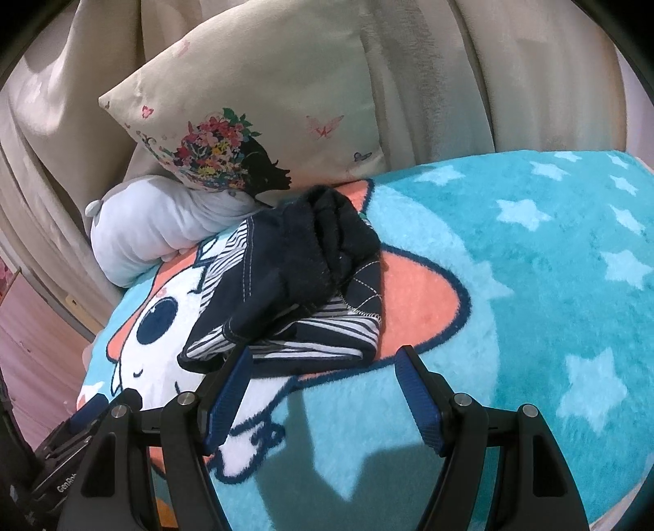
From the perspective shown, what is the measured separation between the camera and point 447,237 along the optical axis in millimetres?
196

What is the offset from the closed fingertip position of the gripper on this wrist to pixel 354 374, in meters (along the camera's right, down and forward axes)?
(0.018, 0.022, 0.020)

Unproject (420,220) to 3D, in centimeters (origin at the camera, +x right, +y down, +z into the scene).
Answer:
(9.2, -5.7, 22.3)

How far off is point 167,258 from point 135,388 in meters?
0.287

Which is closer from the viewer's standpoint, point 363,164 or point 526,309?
point 526,309

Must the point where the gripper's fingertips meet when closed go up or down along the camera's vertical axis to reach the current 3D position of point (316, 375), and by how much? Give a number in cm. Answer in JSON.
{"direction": "down", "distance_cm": 2.7}

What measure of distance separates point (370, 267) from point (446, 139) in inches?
9.68

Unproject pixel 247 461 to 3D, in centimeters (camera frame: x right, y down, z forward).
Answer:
(-5.1, 12.0, 12.9)

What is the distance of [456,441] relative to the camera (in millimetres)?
53

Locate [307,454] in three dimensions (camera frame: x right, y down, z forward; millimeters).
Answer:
(-10, 103, 123)

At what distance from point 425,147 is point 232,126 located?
254 millimetres

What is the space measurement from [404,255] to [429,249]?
23 mm

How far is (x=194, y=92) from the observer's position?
0.185 metres

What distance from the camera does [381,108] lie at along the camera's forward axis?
0.251m

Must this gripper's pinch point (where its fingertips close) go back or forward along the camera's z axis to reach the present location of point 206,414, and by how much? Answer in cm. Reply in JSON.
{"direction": "back", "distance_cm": 6.3}

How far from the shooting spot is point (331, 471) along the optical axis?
0.111 m

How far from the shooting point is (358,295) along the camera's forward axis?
0.561 feet

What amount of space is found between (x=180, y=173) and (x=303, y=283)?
304 mm

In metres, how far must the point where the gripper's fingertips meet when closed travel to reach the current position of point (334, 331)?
0.022

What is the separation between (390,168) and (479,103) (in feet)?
0.547

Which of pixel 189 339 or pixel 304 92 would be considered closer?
pixel 189 339

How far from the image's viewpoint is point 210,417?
66 mm

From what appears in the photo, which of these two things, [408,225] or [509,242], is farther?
[408,225]

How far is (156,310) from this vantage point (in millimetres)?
325

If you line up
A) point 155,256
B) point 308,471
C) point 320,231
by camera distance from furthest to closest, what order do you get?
point 155,256 → point 320,231 → point 308,471

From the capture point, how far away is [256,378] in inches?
6.77

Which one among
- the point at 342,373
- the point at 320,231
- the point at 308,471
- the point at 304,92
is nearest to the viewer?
the point at 308,471
